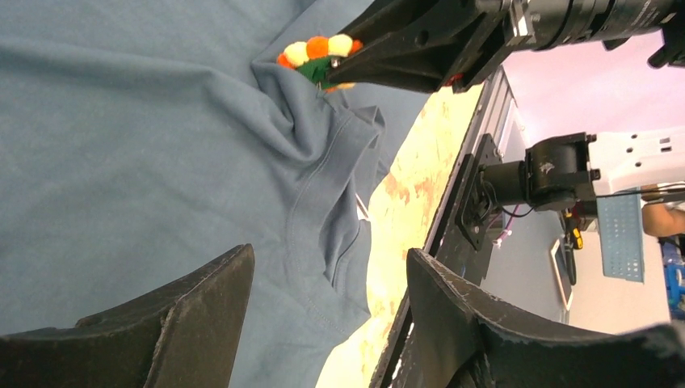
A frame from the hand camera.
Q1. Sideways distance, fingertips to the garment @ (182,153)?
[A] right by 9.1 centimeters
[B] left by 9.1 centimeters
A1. [B] left by 9.1 centimeters

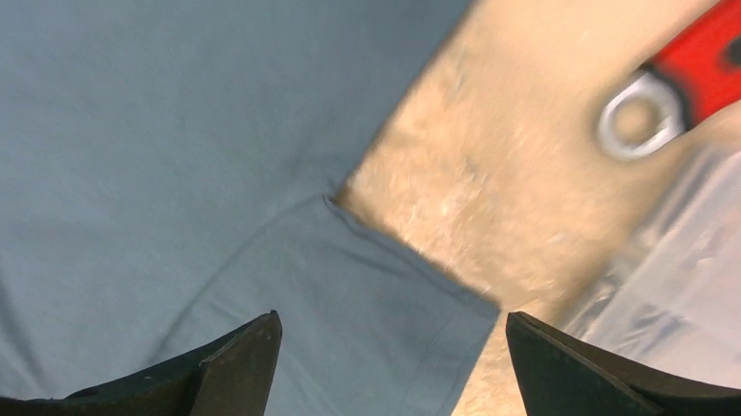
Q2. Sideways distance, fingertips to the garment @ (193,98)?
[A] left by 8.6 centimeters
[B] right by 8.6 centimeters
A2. [A] left by 8.6 centimeters

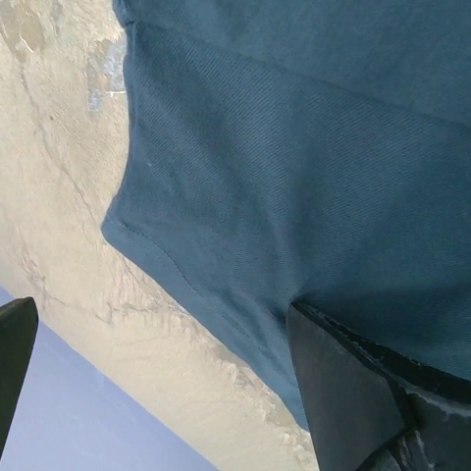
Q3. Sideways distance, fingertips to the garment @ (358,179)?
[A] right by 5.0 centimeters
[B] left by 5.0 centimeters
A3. [A] right by 5.0 centimeters

